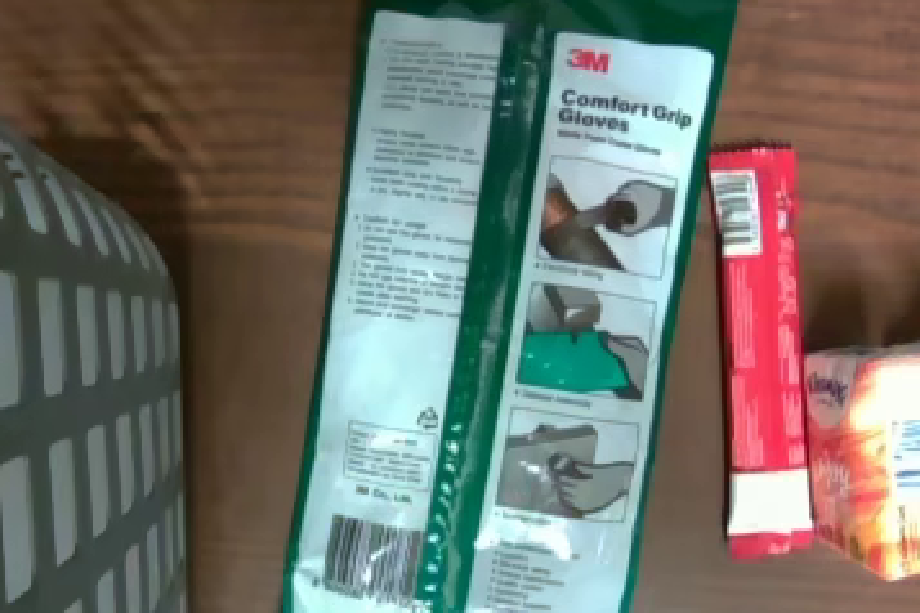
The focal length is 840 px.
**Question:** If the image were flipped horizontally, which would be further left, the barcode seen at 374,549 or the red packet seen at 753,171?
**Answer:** The red packet

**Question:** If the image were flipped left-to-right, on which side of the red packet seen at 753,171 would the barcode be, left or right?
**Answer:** Right

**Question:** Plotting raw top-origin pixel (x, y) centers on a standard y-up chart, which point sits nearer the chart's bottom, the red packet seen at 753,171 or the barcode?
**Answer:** The red packet

